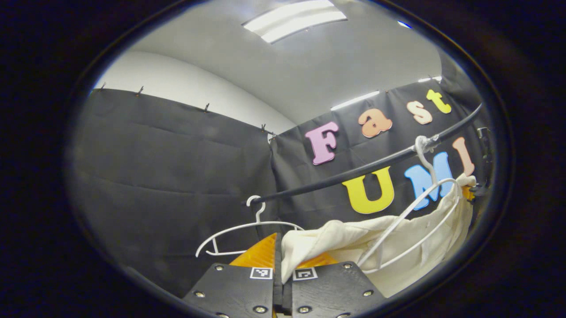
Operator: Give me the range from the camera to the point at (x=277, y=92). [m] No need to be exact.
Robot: approximately 2.16 m
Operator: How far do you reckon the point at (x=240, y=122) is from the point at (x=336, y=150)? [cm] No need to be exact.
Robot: approximately 97 cm
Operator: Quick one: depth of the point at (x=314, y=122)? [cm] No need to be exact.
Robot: approximately 130 cm
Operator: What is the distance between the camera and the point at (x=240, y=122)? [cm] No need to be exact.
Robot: approximately 136 cm
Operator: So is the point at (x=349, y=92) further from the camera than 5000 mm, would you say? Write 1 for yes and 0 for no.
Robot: 0
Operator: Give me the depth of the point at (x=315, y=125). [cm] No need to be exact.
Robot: approximately 128 cm
